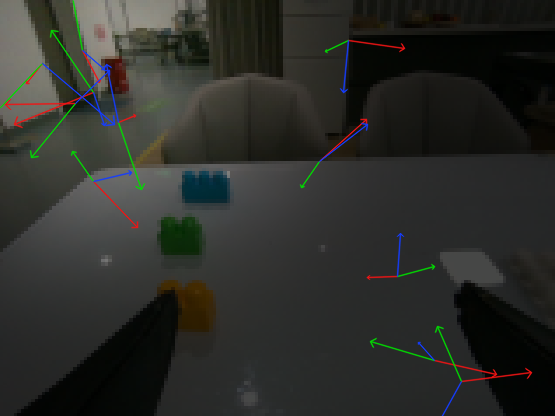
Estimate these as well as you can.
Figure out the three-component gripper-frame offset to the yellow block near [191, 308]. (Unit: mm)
left by 108, down by 225, forward by 213
